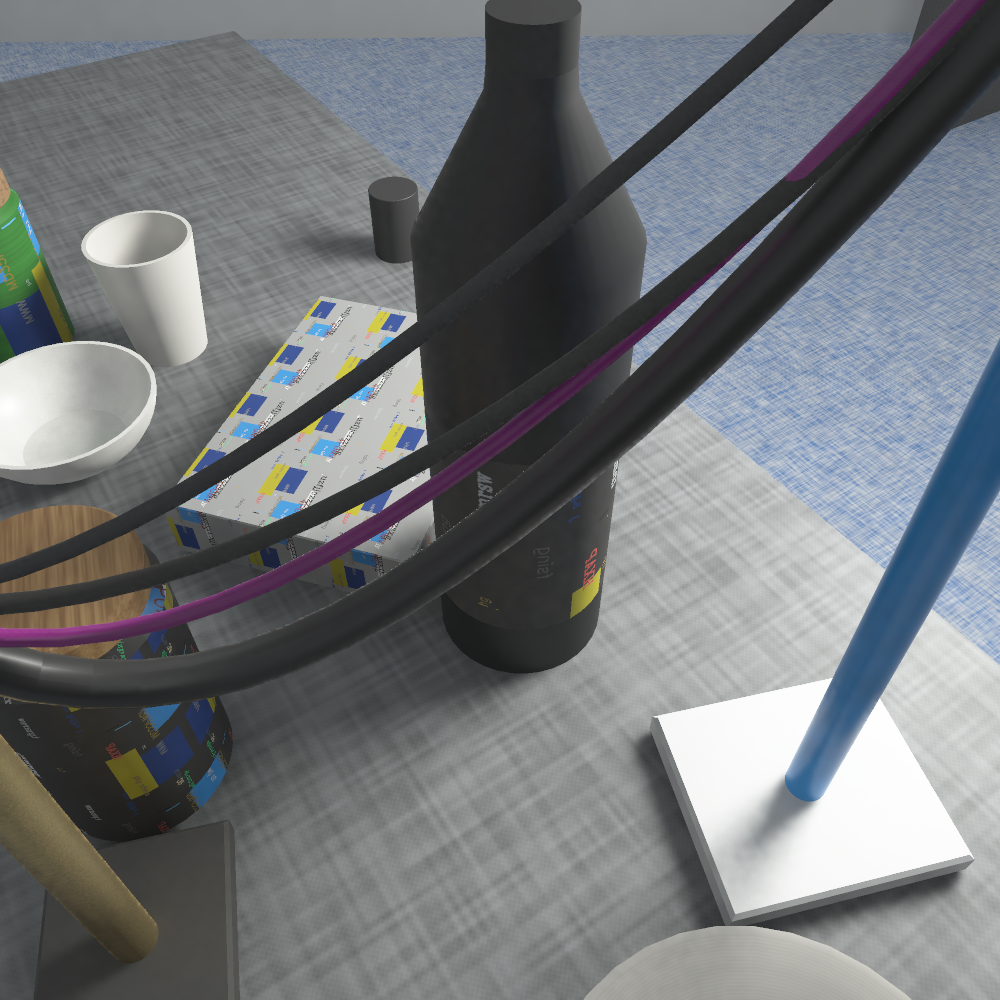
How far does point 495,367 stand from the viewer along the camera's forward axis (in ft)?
1.08

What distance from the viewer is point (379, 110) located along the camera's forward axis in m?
2.78

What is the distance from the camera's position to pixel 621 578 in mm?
521

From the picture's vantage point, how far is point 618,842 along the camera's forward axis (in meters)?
0.42

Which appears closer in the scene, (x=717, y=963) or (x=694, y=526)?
(x=717, y=963)

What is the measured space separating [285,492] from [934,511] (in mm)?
346

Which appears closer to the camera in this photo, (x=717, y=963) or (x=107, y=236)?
(x=717, y=963)

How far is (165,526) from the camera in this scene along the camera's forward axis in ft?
1.80

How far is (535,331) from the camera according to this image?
1.039 ft

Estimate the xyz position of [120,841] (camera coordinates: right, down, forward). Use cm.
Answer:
(-17.2, 15.5, 41.1)

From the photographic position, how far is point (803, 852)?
39.8 centimetres

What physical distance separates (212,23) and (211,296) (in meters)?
2.94

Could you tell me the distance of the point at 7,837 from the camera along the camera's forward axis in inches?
10.90

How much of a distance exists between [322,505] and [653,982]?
0.26m

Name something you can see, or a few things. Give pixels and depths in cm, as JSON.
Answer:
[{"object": "cup", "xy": [151, 287], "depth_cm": 59.8}, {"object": "bottle", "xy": [524, 327], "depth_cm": 31.6}]

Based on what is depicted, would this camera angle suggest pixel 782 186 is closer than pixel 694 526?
Yes

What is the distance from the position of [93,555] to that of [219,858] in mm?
149

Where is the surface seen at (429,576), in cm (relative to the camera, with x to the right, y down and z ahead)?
(-1.9, 2.0, 24.0)
